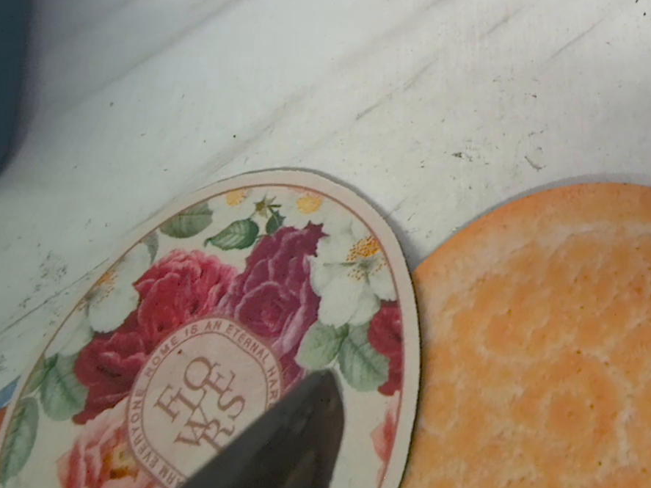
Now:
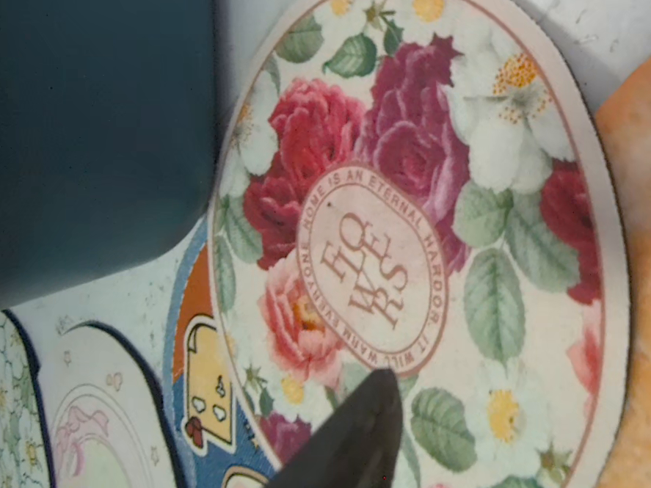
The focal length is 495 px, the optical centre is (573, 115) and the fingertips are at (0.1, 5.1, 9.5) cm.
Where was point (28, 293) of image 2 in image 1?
out of view
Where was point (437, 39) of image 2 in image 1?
[311, 225]
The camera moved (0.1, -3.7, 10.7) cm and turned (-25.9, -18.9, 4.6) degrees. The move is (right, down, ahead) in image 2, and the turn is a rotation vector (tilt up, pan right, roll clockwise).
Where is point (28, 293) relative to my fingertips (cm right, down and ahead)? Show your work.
Match in image 1: out of view, so can't triangulate
Depth ≈ 15.0 cm
Right of the camera ≈ -16.6 cm
Down from the camera ≈ 5.1 cm
From the fingertips = (right, down, depth) - fingertips = (-16.6, 5.1, 15.0) - (0.1, 5.1, 9.5) = (-16.7, 0.0, 5.5) cm
If I closed now, would that point be between the fingertips? no
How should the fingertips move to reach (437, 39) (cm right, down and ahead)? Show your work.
Match in image 1: (311, 225)
Lens distortion: small
Without the rotation = (311, 225) rotated by (25.9, 18.9, -4.6) degrees = (497, 8)
Disparity in x = 497 - 437 = 60 px
Pixels from centre = 497 - 573 = -76 px
Depth = (focal length × move right - pixels from centre × move ahead) / disparity = (495 × 0.1 - (-76) × 10.7) / 60 = (49.5 - (-813.2)) / 60 = 862.7 / 60 = 14.4 cm
Right of the camera = (x - centre x) × depth / focal length = (437 - 573) × 14.4 / 495 = -4.0 cm
Down from the camera = (y - centre y) × depth / focal length = (39 - 115) × 14.4 / 495 = -2.2 cm
From the fingertips = (right, down, depth) - fingertips = (-4.0, -2.2, 14.4) - (0.1, 5.1, 9.5) = (-4.1, -7.3, 4.9) cm
If I closed now, would that point be between the fingertips? no
